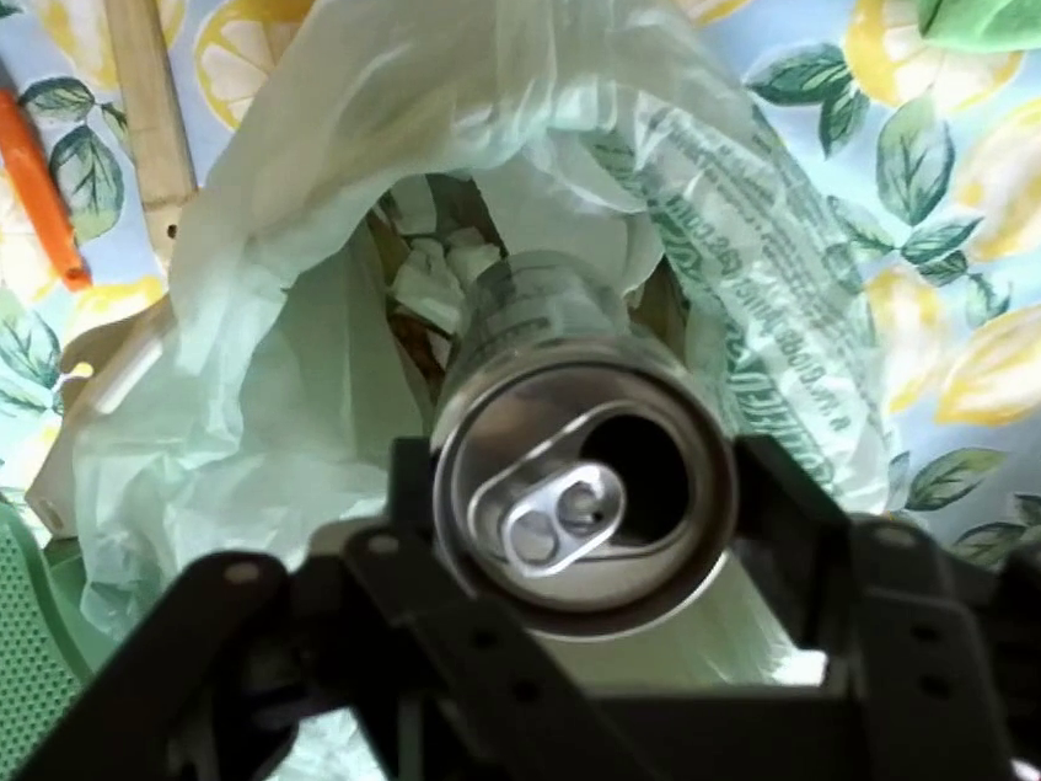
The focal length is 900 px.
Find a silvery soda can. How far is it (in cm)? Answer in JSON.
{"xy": [584, 479], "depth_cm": 15.6}
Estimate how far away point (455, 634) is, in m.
0.096
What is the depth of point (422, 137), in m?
0.202
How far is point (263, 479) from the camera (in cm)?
26.9
